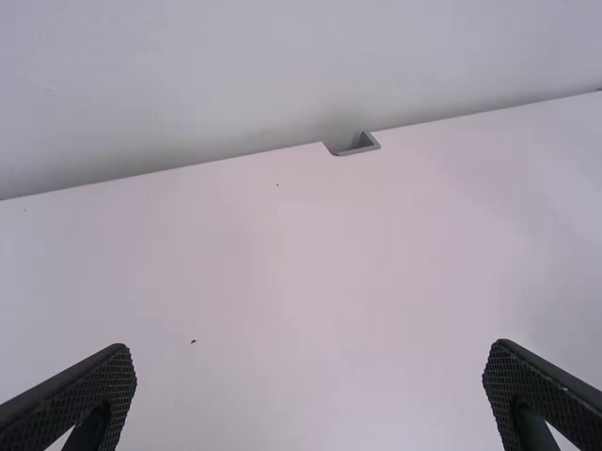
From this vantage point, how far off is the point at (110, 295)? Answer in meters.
0.272
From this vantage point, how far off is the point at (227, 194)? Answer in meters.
0.356
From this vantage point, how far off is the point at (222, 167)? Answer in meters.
0.381
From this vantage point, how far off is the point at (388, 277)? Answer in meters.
0.320
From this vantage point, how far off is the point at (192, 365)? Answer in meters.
0.249
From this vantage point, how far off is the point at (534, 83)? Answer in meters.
0.565
